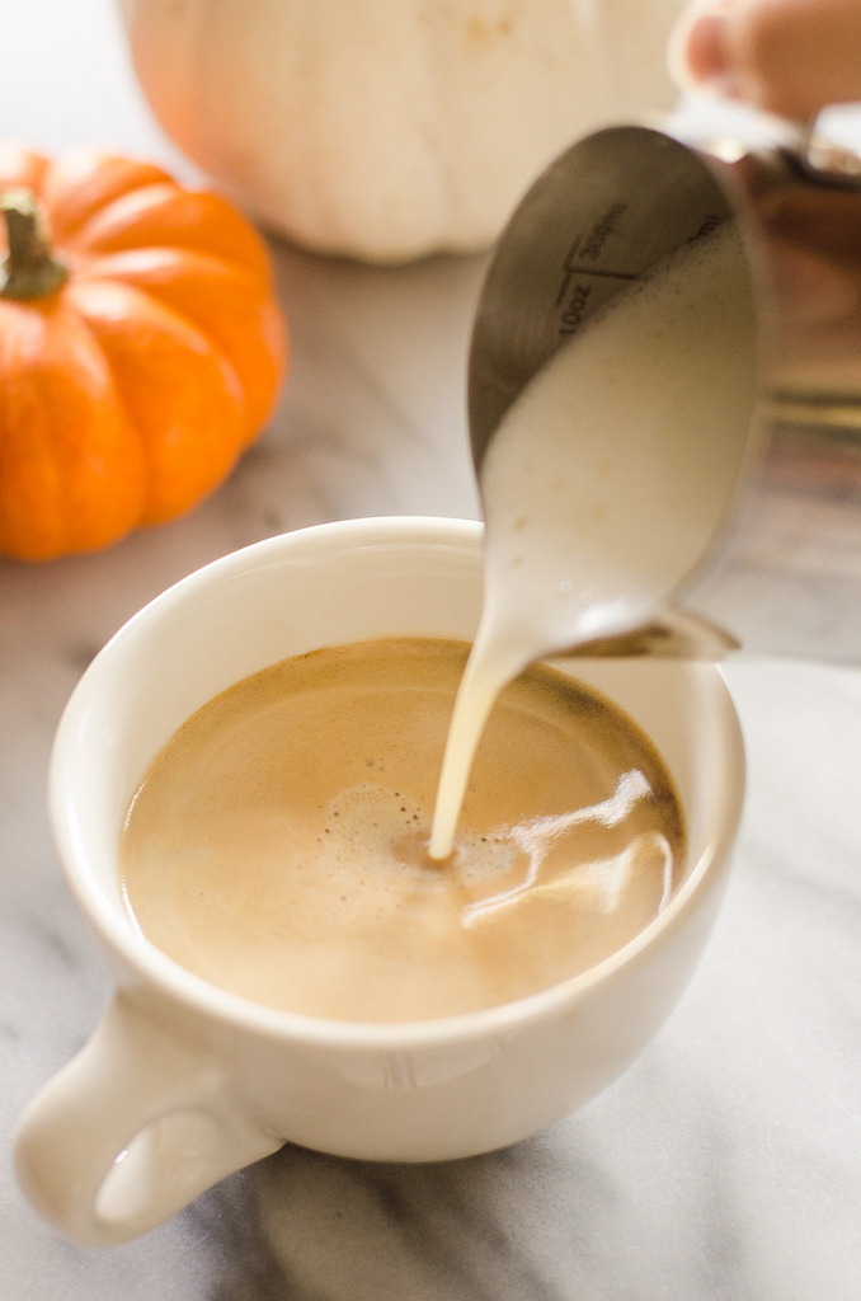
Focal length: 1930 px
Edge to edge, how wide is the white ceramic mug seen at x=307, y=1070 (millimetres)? 110 millimetres.
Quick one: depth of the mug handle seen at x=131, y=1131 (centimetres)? 25 centimetres.
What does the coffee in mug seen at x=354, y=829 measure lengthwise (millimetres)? 87 millimetres.
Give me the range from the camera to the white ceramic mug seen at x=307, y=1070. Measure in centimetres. 25 centimetres.
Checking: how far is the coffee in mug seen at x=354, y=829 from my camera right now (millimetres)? 304 millimetres.
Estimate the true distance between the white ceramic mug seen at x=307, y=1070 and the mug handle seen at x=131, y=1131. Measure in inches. 1 inch.
